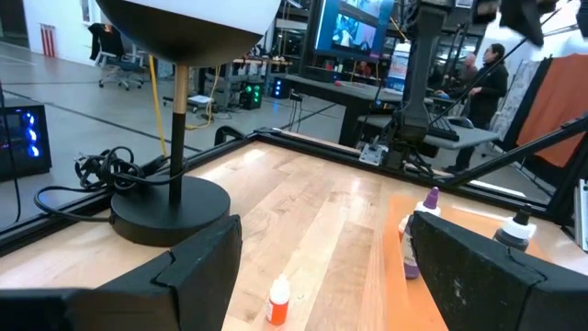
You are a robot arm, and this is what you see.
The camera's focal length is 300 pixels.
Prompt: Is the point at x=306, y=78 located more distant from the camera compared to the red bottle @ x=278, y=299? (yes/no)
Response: yes

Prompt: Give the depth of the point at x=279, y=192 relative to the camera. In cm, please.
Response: 54.4 cm

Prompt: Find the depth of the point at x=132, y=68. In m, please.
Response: 4.379 m

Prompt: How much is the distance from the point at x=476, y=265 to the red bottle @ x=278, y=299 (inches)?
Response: 9.1 in

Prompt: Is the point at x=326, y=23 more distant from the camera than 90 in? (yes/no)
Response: no

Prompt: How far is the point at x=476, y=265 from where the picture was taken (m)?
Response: 0.072 m

